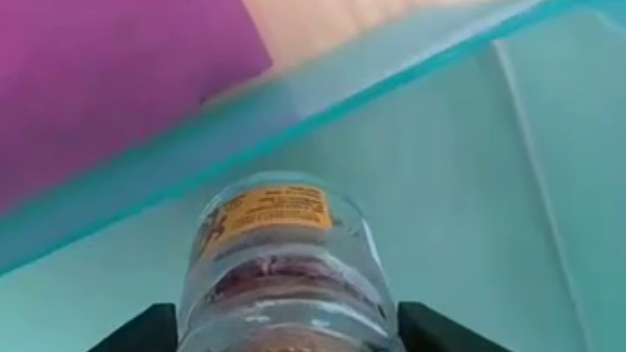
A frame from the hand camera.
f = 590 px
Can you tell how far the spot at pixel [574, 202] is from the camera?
17.1 cm

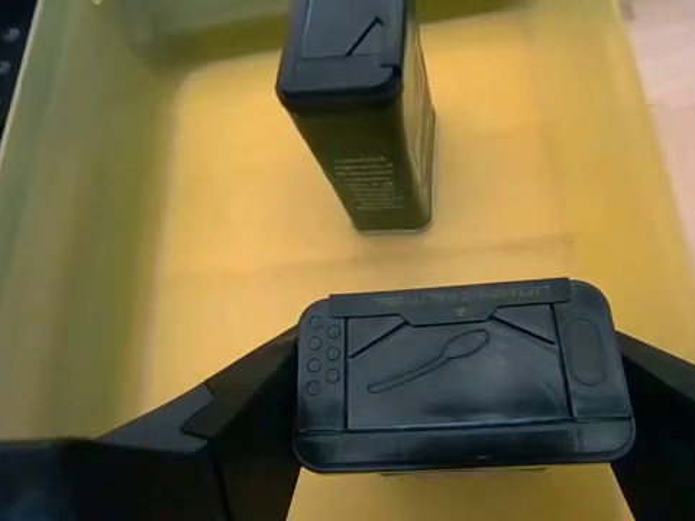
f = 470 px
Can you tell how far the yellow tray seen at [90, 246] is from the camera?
17.9 cm

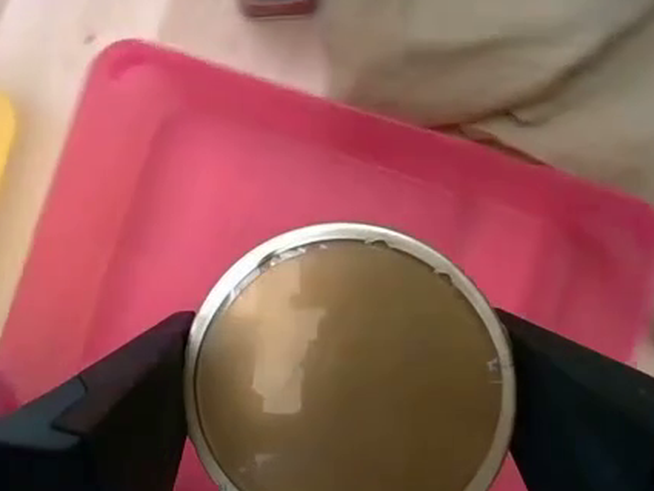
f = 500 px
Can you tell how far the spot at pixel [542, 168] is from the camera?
24.8 cm

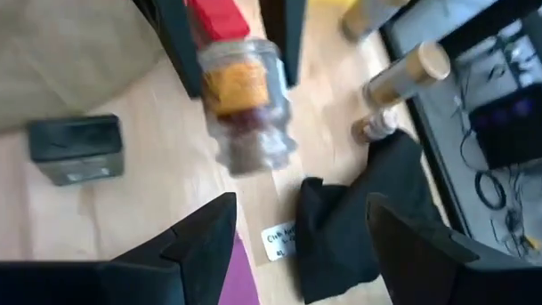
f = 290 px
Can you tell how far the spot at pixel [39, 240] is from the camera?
24.1 cm

